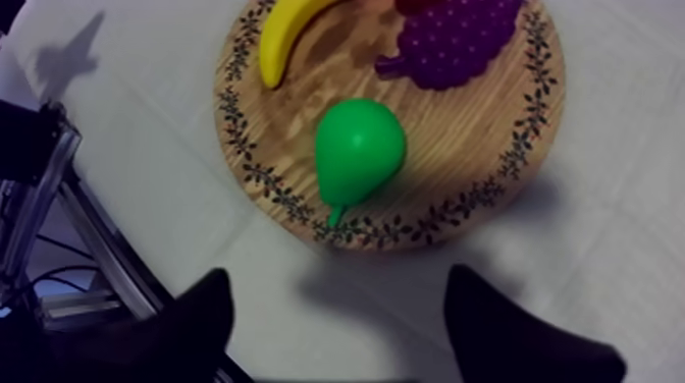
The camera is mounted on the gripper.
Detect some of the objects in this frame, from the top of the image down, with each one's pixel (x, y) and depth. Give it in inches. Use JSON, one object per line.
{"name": "yellow toy banana", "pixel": [286, 19], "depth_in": 12.1}
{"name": "purple toy grapes", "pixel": [451, 43], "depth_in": 10.0}
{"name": "green toy pear", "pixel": [361, 145], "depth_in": 10.0}
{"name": "round wooden board", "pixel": [473, 147], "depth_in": 11.2}

